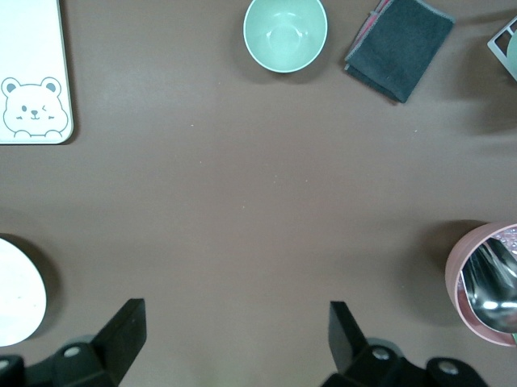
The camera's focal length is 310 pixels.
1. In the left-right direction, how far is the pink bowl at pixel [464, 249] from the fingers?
Right 0.322 metres.
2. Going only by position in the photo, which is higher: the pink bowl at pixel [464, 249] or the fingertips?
The pink bowl at pixel [464, 249].
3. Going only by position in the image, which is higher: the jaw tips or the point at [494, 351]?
The jaw tips.
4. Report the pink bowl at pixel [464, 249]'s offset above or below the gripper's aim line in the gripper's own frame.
Down 0.059 metres.
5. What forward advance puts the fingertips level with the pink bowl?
0.298 metres.
